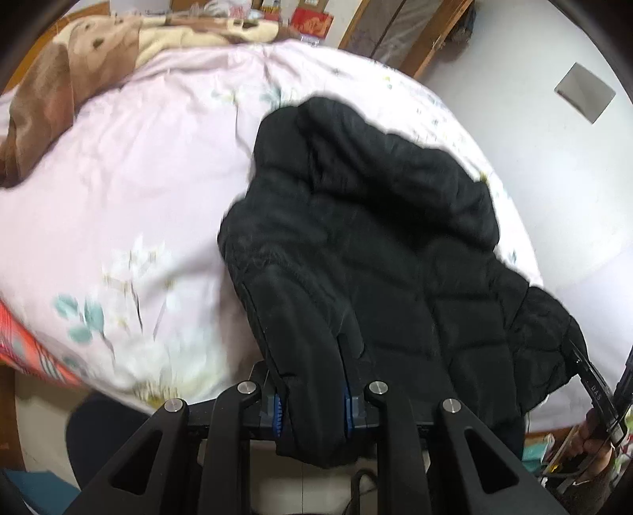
Say which is more distant from the camera: the point at (386, 234) or the point at (283, 90).
A: the point at (283, 90) B: the point at (386, 234)
A
Find the depth of the point at (292, 407).
A: 7.4 cm B: 4.5 cm
A
Depth estimate for the point at (320, 247), please.
A: 47.3 cm B: 13.3 cm C: 25.1 cm
C
which is deeper the point at (425, 99) or the point at (156, 326)
A: the point at (156, 326) B: the point at (425, 99)
B
14 cm: is the point at (419, 311) farther than that from the camera?
A: No B: Yes
B
Between the point at (419, 311) and the point at (292, 407), how far is it?
A: 6.4 cm B: 23.6 cm C: 15.3 cm D: 9.9 cm
B
